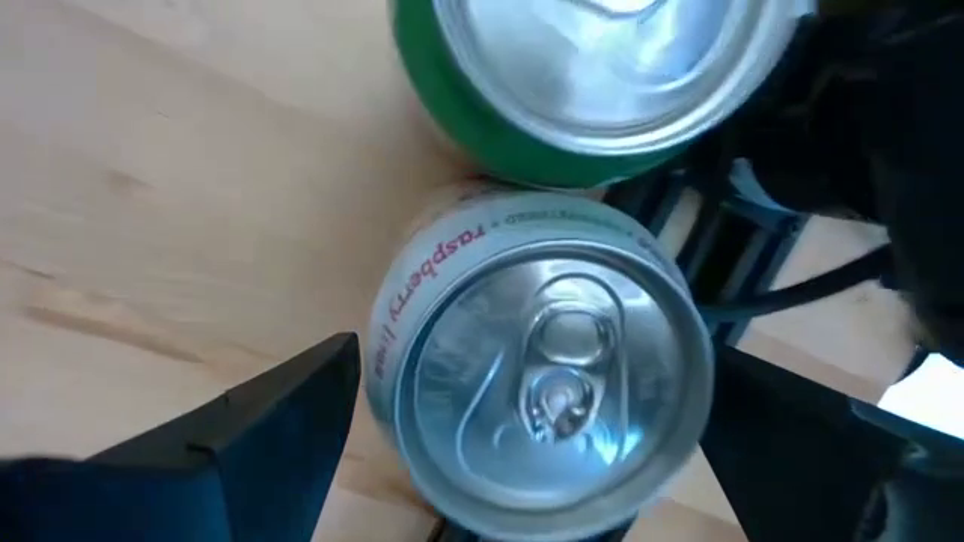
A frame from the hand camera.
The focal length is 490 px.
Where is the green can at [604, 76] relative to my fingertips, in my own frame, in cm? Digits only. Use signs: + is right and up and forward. (+0.8, +5.7, -1.6)
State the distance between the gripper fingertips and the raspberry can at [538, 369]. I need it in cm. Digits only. 2.4
